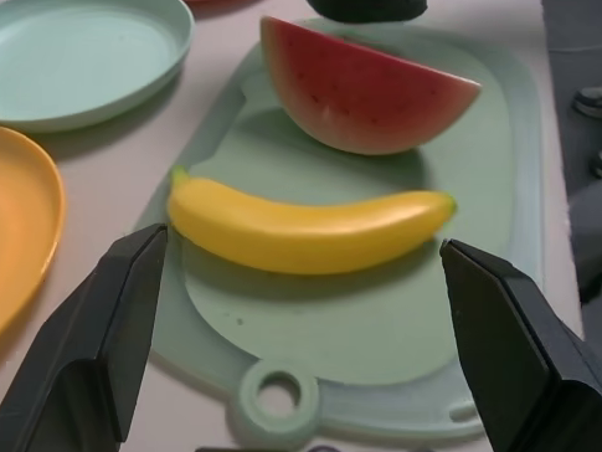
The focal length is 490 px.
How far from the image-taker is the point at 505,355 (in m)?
0.10

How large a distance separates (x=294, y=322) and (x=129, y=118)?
19.4cm

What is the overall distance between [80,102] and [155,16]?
0.11 m

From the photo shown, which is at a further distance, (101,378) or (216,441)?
(216,441)

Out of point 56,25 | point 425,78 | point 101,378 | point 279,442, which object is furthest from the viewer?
point 56,25

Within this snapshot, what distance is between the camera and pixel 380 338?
0.711 ft

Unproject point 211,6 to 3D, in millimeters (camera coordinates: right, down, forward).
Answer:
(-81, -197, 434)

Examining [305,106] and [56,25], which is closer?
[305,106]

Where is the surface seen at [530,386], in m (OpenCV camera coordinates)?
(0.039, 0.028, 0.087)

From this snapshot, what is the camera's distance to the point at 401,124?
27.1 cm

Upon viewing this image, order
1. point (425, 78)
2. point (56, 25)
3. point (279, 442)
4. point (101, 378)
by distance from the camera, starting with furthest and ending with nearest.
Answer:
point (56, 25), point (425, 78), point (279, 442), point (101, 378)

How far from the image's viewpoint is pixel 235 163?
29.7 cm

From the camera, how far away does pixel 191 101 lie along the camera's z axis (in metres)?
0.34

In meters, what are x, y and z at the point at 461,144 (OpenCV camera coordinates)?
(0.097, -0.050, 0.307)

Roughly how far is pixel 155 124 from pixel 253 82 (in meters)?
0.08

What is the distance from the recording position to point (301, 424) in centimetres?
18.9

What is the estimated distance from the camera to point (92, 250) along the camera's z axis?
0.25 metres

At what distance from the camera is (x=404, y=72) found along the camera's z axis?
0.26m

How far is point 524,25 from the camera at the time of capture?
0.41 meters

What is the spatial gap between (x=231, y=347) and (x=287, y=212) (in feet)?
0.21

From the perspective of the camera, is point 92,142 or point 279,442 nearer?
point 279,442

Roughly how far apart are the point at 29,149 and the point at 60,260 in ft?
0.24

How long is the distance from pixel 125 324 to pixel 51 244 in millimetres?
171
